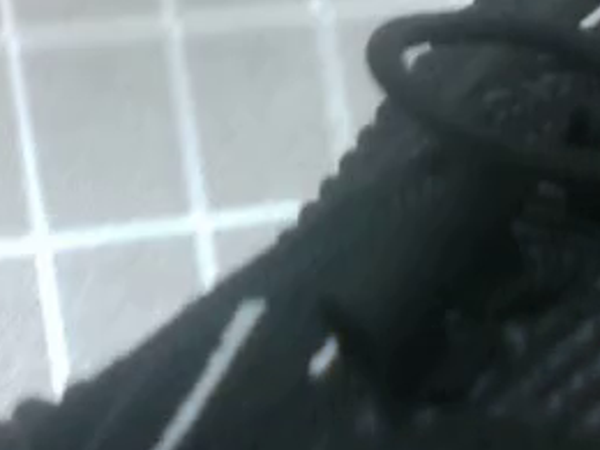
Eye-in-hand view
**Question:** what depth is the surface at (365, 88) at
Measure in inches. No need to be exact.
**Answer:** ~14 in

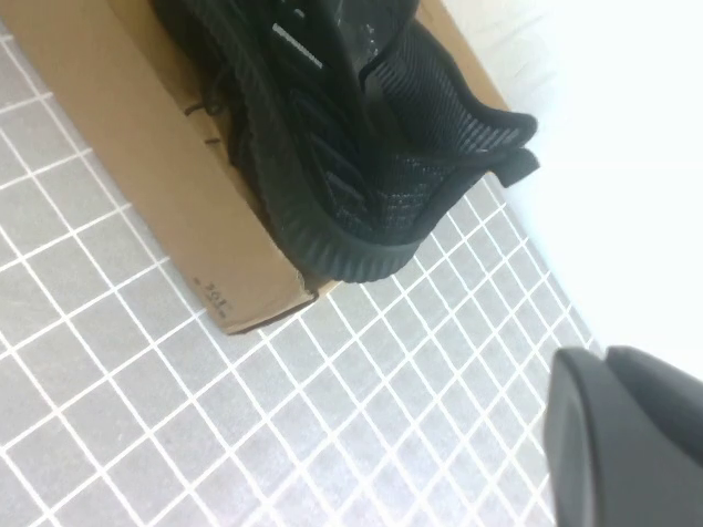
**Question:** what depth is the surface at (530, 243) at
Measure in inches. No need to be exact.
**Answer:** ~31 in

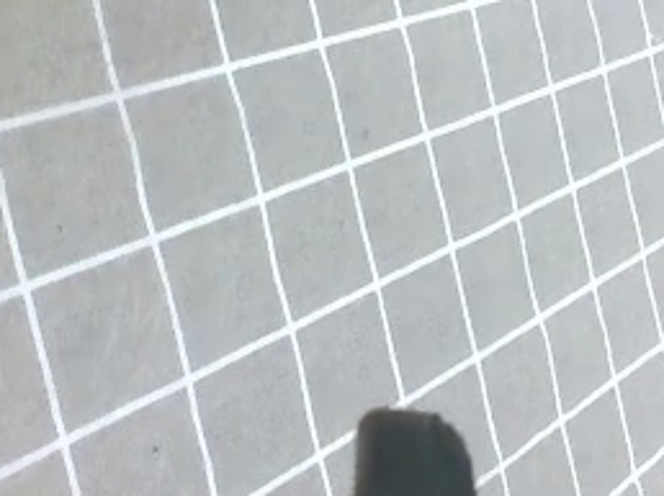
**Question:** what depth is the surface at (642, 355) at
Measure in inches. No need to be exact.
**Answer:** ~25 in

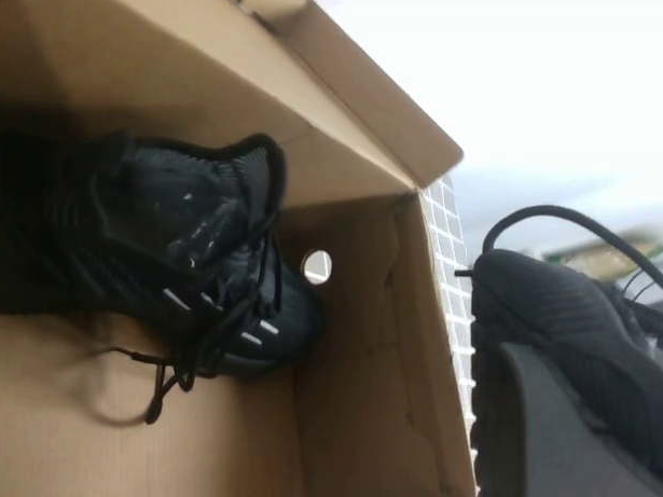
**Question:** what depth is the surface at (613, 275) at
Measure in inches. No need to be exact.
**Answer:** ~58 in

